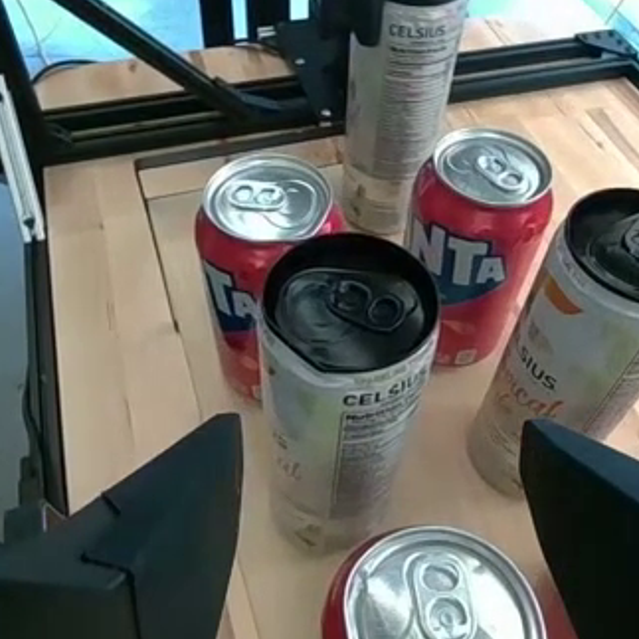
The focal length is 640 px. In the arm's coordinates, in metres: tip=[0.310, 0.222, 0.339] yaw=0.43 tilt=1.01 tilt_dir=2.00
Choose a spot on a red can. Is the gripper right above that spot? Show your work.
Red can: at (436, 606)
Where the gripper would land: (377, 582)
Gap right in the picture ≈ 0.015 m
Gap up in the picture ≈ -0.007 m
Picture right, in the arm's axes = (cos(yaw), sin(yaw)) = (cos(0.43), sin(0.43)) = (0.909, 0.417)
Picture up, in the arm's axes = (-sin(yaw), cos(yaw)) = (-0.417, 0.909)
Move = gap right × picture right + gap up × picture up = 0.015 × (0.909, 0.417) + (-0.007) × (-0.417, 0.909) = (0.017, 0.000) m
New position = tip + move = (0.310, 0.222) + (0.017, 0.000) = (0.327, 0.222) m
Length of the move = √(0.017² + 0.000²) = 0.017 m
Lined up (within 0.02 m)? 0.017 < 0.02, so yes
